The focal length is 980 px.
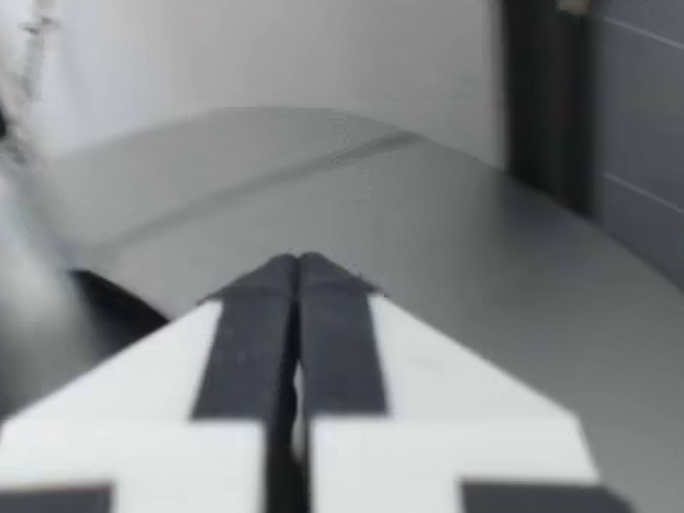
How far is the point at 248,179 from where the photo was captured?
0.896ft

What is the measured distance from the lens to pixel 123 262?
9.74 inches

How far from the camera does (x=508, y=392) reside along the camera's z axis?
7.7cm

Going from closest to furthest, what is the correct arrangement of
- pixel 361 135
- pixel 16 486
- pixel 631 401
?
pixel 16 486 → pixel 631 401 → pixel 361 135

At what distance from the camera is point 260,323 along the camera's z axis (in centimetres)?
9.1

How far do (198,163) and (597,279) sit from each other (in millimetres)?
118

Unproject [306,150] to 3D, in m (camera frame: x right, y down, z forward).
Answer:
(-0.010, -0.031, 0.283)

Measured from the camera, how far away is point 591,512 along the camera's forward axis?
0.201 feet

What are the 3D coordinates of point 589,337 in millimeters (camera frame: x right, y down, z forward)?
(55, 18, 221)

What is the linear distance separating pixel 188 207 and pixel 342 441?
0.203 meters

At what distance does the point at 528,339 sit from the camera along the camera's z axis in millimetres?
221

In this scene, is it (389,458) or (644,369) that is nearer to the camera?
(389,458)

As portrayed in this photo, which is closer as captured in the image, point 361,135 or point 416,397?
point 416,397

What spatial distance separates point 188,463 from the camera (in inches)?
2.61

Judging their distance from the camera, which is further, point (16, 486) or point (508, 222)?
point (508, 222)

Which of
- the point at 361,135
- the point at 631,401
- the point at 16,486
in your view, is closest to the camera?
the point at 16,486

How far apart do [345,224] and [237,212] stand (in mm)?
29

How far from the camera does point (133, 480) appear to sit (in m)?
0.064

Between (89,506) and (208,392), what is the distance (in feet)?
0.057

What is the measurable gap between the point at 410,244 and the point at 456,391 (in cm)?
17.3

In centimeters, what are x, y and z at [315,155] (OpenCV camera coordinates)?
(-0.8, -2.9, 28.1)

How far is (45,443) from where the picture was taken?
6.8 cm

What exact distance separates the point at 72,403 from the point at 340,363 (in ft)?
0.073
